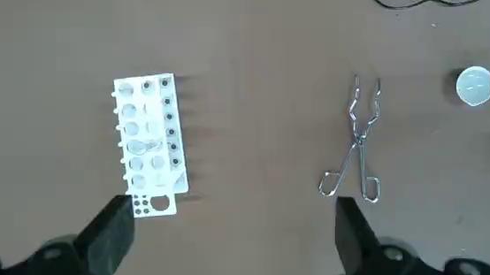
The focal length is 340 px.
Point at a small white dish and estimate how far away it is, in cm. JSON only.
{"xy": [475, 82], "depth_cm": 58.9}
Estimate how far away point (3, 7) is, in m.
0.610
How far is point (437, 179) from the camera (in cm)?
62.6
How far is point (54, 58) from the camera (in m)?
0.617
